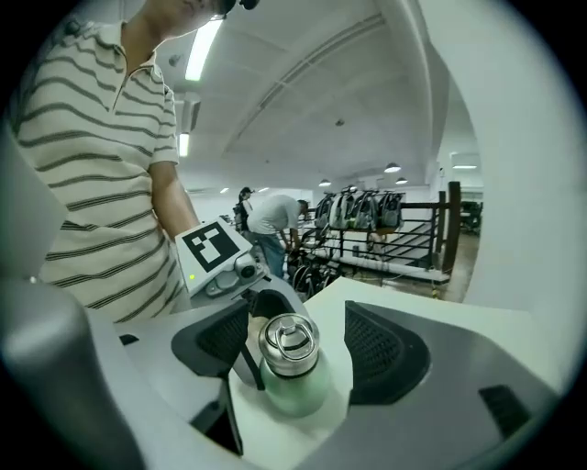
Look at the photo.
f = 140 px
Between the surface at 317,224 and the lid seen at 288,341, the one closer to the camera is the lid seen at 288,341.
The surface at 317,224 and the lid seen at 288,341 sit about 6 feet from each other.
Between the surface at 218,284 and the surface at 343,209, the more distant from the lens is the surface at 343,209.
